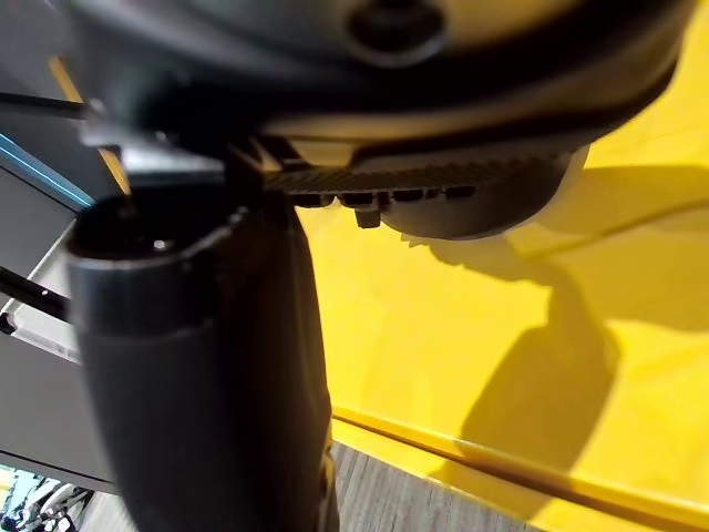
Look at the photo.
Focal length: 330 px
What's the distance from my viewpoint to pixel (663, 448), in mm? 125 millimeters
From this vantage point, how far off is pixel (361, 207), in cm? 9.9 centimeters
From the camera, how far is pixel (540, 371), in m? 0.158 meters
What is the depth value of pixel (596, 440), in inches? 5.4 inches
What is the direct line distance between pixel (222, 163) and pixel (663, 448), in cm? 17.4 centimeters
